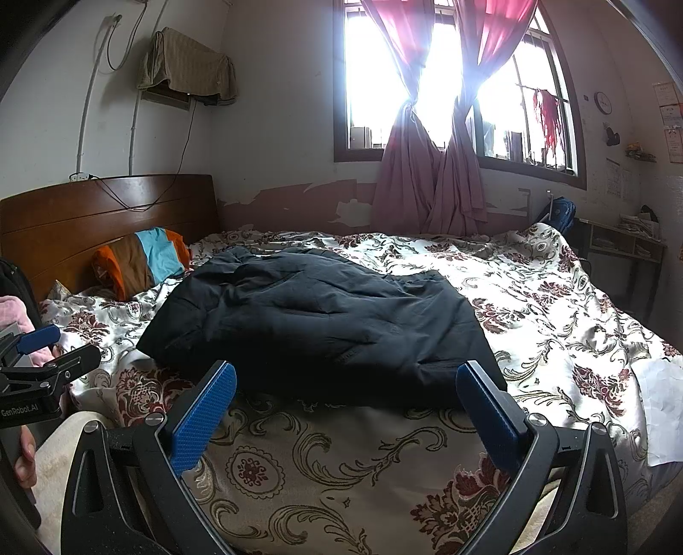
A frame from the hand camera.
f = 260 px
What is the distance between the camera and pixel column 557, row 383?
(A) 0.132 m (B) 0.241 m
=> B
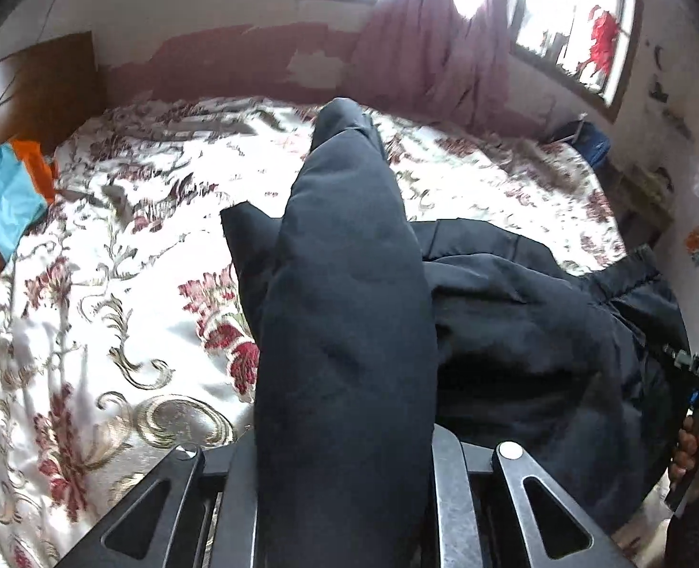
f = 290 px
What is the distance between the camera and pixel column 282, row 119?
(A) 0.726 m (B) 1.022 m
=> A
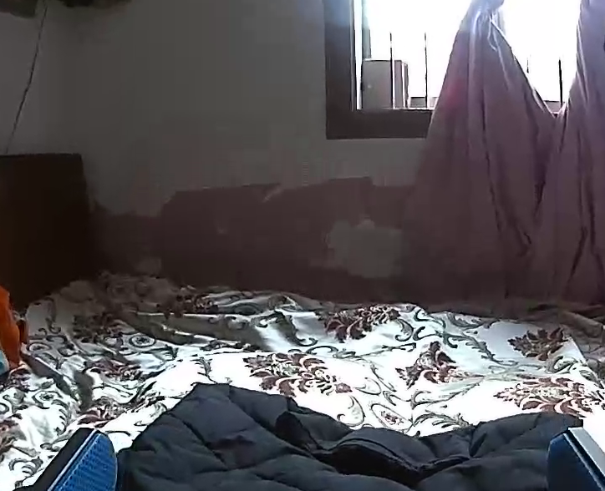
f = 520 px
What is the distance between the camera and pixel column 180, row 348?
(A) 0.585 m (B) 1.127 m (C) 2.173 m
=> B
